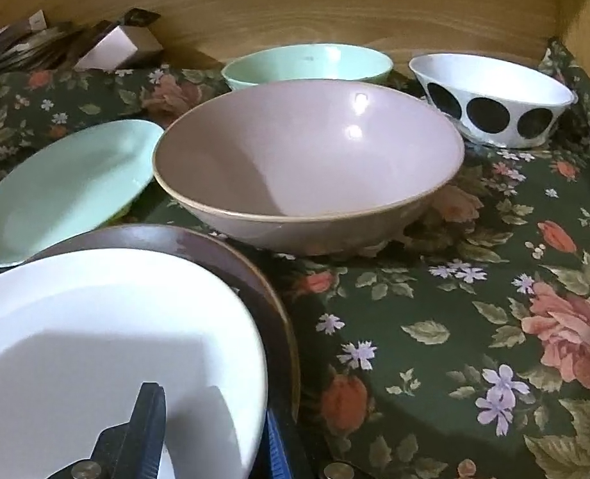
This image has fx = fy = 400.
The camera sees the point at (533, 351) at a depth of 0.142 metres.
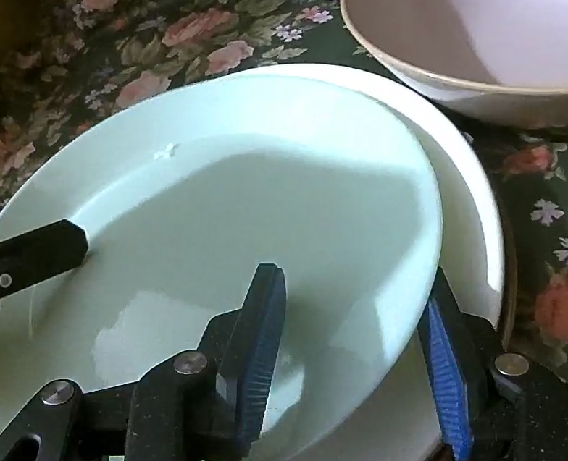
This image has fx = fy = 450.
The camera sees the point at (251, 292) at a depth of 0.107 metres.
